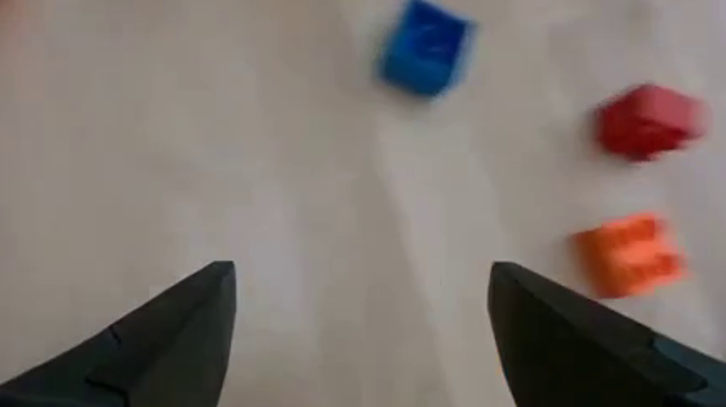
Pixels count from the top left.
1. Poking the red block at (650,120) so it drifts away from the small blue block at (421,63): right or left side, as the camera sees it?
left
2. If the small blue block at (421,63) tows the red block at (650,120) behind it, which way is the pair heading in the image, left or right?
left
